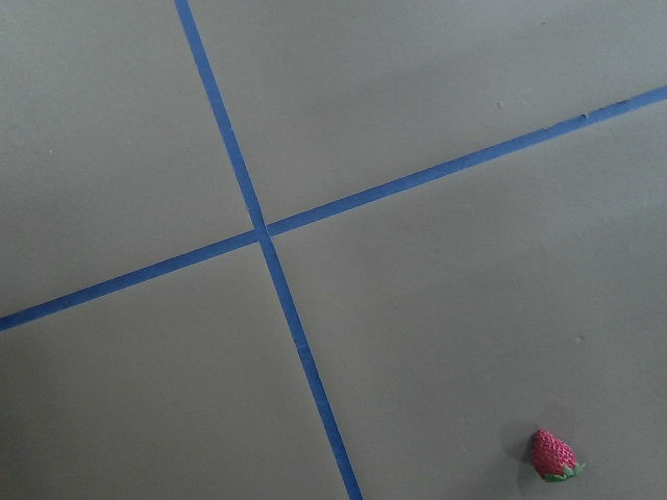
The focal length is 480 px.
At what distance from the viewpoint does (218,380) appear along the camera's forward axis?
14.81 inches

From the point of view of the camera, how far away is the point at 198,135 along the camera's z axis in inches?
14.82

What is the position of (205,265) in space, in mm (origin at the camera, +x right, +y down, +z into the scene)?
(-99, 10, 376)

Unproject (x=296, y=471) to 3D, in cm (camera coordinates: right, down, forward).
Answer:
(-2.9, 17.0, 37.6)

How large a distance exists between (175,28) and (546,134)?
300 millimetres

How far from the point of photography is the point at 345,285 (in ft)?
1.235

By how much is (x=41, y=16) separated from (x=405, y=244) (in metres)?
0.336

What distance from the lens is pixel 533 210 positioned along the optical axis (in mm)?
377

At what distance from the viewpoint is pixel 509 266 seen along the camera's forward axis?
37.7cm

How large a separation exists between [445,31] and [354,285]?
0.690ft

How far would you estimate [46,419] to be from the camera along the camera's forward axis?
376 mm

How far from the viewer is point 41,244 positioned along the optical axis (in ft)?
1.233

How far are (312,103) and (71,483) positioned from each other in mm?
350

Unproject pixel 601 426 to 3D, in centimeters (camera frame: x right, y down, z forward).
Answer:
(20.9, 13.6, 37.7)

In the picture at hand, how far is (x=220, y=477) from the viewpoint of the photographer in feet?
1.234

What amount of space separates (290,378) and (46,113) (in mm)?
281

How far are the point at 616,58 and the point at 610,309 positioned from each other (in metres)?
0.196

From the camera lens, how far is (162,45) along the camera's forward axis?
37.7cm
